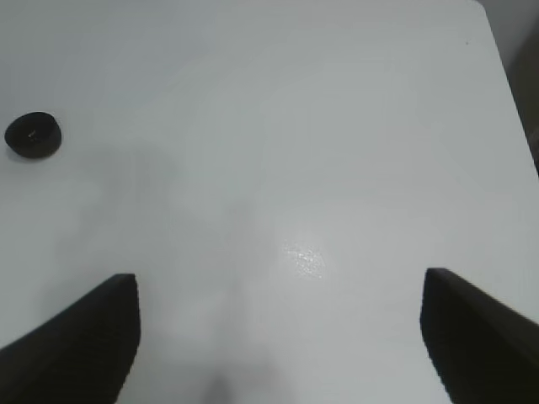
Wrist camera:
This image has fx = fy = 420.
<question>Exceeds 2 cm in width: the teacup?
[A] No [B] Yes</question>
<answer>B</answer>
